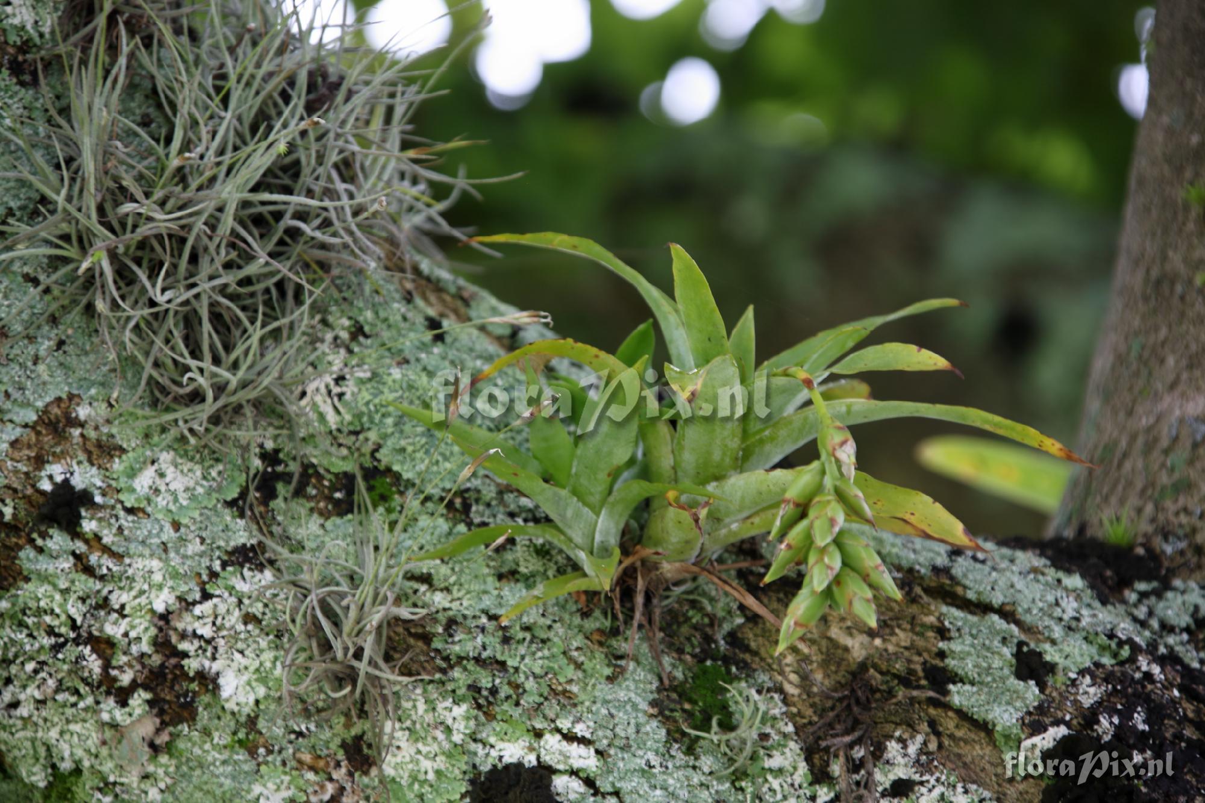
How long is the green strap-shaped leaf at (878, 411), measured along its longest visible side, in millimetres? around 109 millimetres
How long is the green bromeliad plant at (713, 450), measured along its longest visible side, in millimetres? around 222 millimetres
Can you estimate how far the green strap-shaped leaf at (878, 411) is from the exposed plant root at (654, 590), in millimetres? around 94 millimetres
